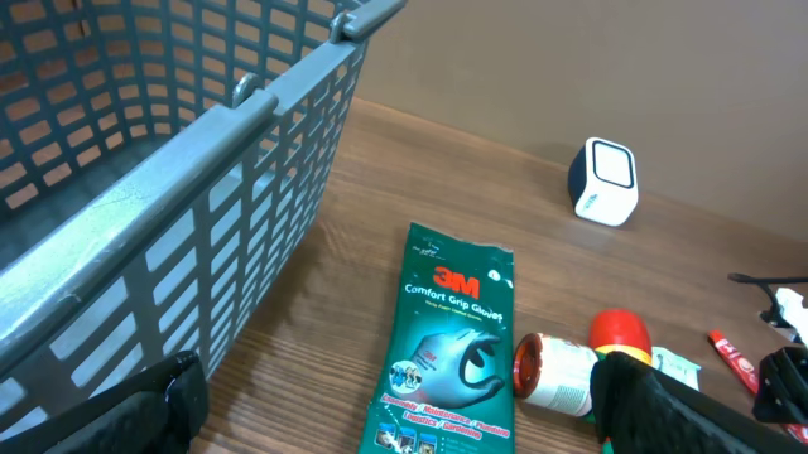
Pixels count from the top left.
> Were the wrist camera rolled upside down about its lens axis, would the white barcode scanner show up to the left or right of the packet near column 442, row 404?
Left
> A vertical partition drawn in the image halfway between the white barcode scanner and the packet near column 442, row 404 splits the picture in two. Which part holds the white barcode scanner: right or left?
Right
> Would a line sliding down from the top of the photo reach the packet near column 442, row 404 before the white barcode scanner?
No
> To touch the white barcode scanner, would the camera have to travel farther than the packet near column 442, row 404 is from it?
Yes
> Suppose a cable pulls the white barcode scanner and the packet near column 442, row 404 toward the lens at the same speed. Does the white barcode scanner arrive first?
No
